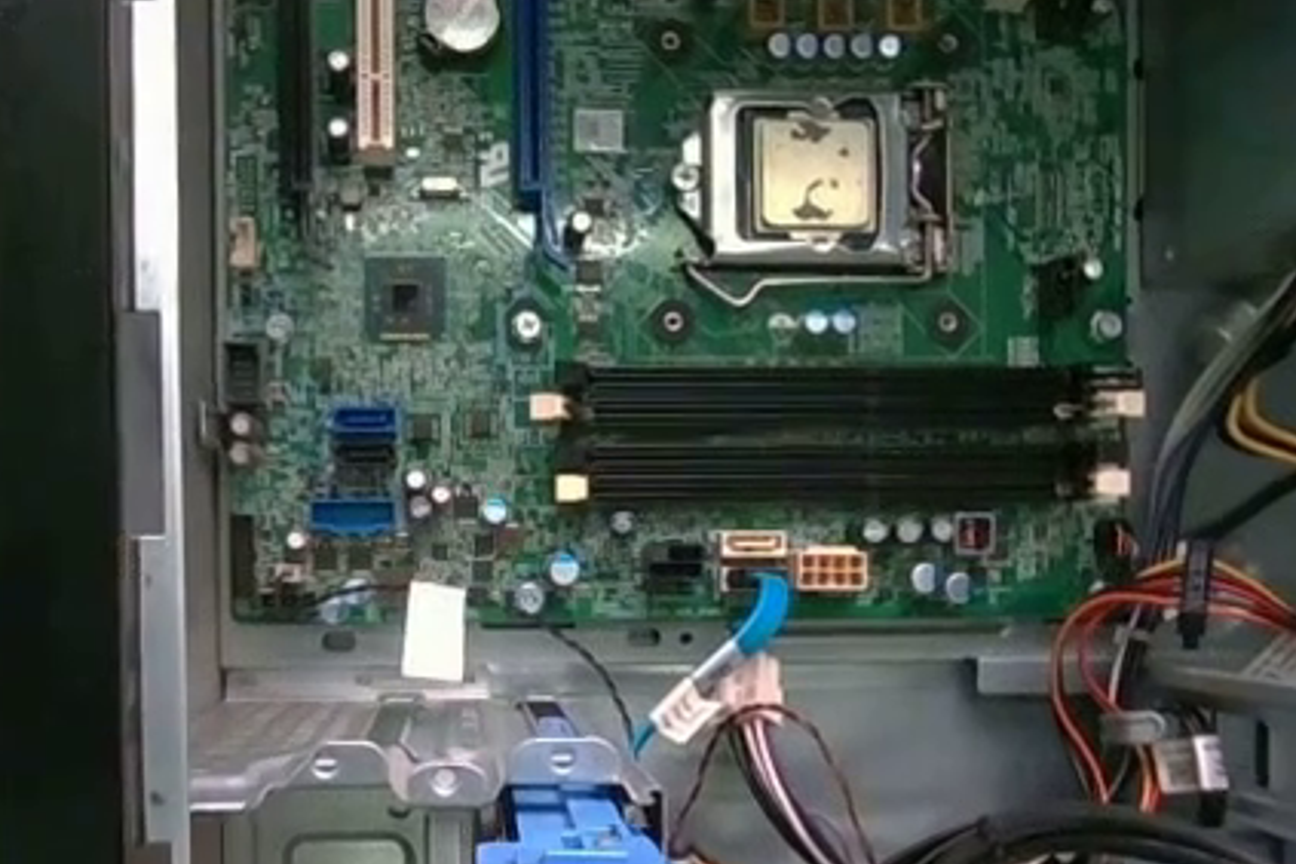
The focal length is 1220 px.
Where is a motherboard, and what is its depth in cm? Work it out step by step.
Position in the image: (681, 209)
Edges: (228, 234), (1125, 234)
Apparent size = 1125 - 228 = 897 px
Actual size ≈ 24.3 cm
Depth = focal length * actual size / apparent size = 1220 * 24.3 / 897 = 33.1 cm
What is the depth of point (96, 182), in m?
0.17
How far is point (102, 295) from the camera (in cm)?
16.8
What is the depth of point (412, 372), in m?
0.32
